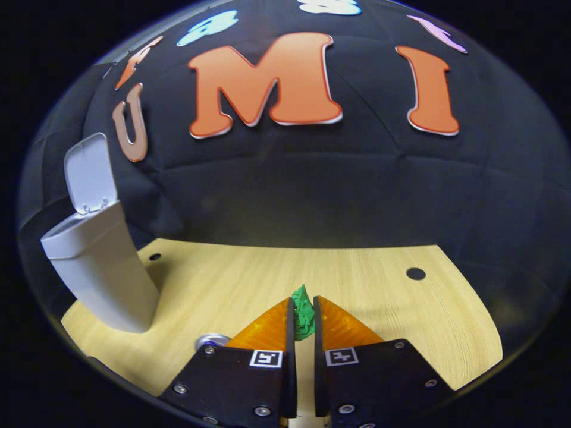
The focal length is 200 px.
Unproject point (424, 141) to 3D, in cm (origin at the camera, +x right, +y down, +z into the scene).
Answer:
(32.2, -19.9, 32.8)

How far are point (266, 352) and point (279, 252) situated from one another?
482 millimetres

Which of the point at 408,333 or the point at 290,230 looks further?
the point at 290,230

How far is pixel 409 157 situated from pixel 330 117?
0.689ft

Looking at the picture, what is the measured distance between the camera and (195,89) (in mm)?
350

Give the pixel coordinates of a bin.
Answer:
[105,270]

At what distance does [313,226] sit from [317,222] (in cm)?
2.0

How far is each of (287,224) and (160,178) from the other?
0.421 m

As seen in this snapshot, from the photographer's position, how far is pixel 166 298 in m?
0.353

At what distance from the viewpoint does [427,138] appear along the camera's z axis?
32.1 cm

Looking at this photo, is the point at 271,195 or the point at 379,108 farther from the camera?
the point at 271,195

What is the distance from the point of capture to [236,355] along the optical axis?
60 millimetres

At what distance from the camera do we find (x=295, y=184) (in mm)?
440

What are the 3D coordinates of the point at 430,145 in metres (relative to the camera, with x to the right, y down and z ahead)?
(0.341, -0.191, 0.328)

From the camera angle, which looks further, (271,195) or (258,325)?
(271,195)

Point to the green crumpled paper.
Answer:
[303,310]

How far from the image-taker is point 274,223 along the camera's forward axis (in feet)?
1.661

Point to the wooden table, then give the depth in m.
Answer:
(367,297), 0.338 m

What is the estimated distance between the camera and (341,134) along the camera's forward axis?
0.364 m

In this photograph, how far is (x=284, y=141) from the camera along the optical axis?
0.392 m
